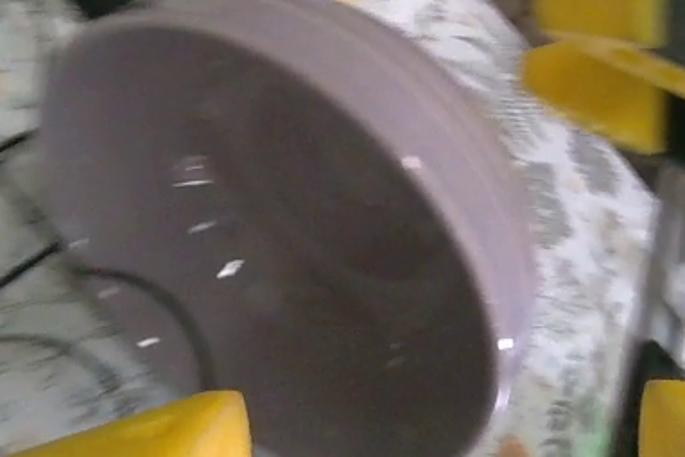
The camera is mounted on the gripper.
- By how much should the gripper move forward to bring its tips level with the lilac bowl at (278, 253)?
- ~13.7cm
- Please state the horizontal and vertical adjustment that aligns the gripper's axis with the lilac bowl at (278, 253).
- Left 5.4cm and down 6.3cm
